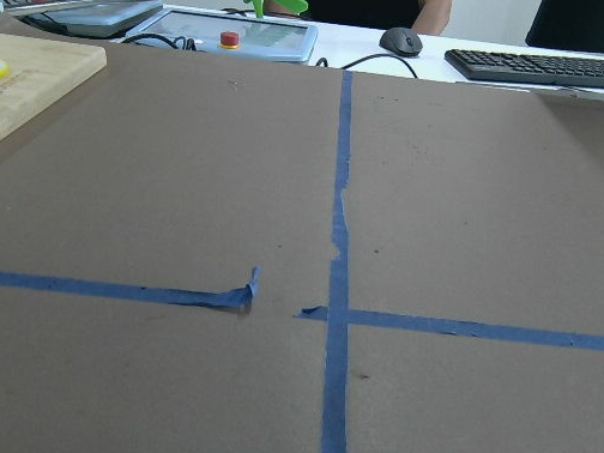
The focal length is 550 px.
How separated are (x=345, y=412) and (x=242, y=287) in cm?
8.8

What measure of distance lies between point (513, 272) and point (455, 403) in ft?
0.364

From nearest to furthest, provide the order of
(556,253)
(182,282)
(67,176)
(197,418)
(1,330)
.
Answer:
(197,418)
(1,330)
(182,282)
(556,253)
(67,176)

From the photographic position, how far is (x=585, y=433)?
219mm

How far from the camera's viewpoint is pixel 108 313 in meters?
0.255

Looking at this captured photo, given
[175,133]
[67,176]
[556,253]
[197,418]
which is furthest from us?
[175,133]

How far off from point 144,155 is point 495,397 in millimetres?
276

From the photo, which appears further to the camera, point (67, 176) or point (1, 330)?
point (67, 176)

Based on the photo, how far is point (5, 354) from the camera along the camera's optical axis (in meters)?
0.230

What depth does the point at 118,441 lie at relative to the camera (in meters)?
0.200

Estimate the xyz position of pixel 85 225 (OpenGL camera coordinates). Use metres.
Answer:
(-0.120, 0.000, -0.312)

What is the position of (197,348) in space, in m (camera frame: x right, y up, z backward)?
(-0.045, -0.053, -0.241)

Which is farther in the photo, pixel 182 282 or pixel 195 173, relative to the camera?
pixel 195 173

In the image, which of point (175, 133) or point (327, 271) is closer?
point (327, 271)

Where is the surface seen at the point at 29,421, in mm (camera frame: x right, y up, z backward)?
(-99, -71, -204)

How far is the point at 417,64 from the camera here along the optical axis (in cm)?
103.9

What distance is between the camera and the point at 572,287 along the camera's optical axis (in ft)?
0.998

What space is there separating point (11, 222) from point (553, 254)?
312 mm

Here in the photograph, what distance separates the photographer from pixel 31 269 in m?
0.277

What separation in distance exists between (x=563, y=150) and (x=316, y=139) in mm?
217

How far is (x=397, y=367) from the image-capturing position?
241mm

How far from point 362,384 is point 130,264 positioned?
0.439ft

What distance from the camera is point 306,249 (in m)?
0.312
